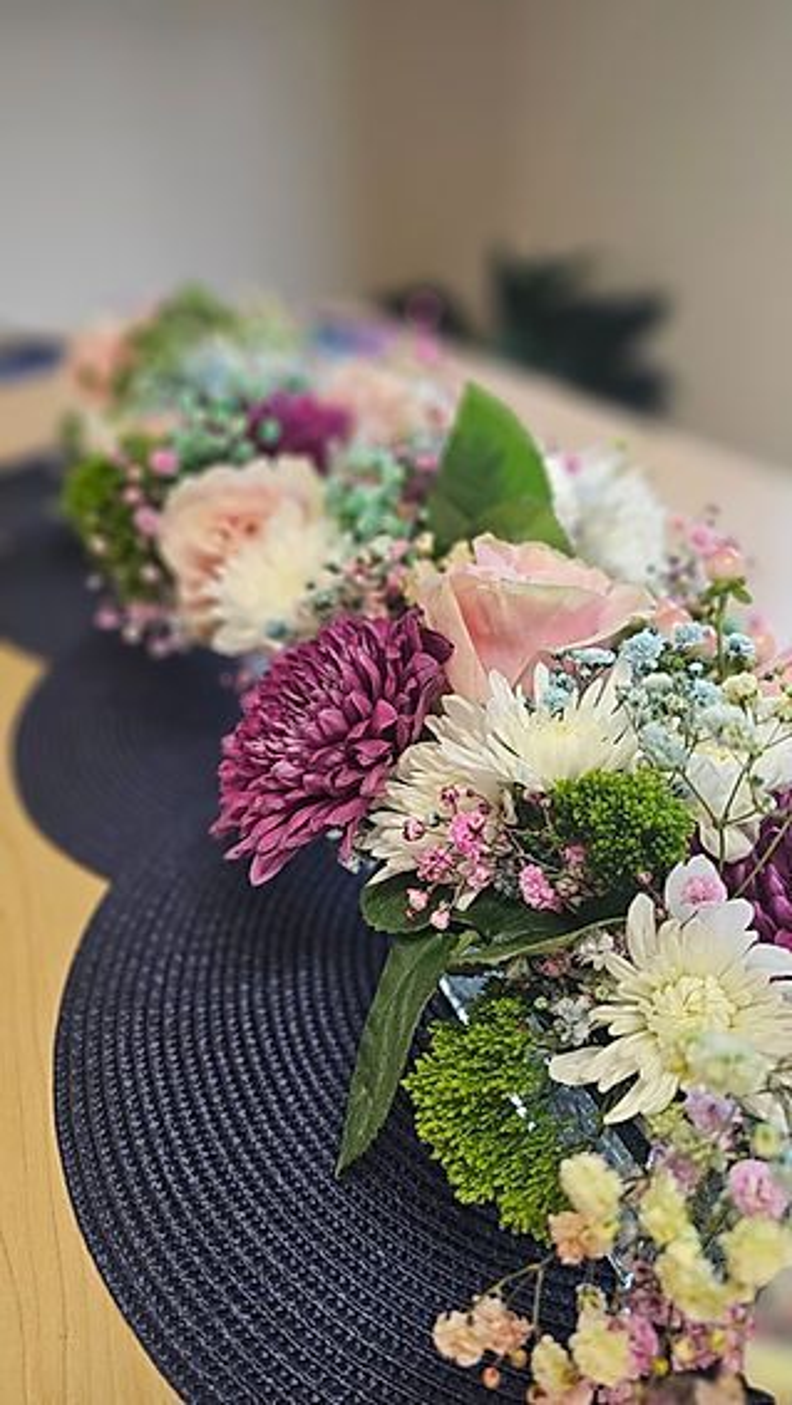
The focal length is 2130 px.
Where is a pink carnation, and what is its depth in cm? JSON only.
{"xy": [326, 736], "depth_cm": 67.3}
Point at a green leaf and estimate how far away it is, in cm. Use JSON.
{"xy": [391, 1036], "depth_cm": 66.2}
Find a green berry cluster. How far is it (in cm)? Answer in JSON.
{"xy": [492, 1113], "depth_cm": 64.2}
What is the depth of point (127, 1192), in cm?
67.6
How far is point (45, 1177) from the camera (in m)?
0.687
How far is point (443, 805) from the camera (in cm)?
65.6
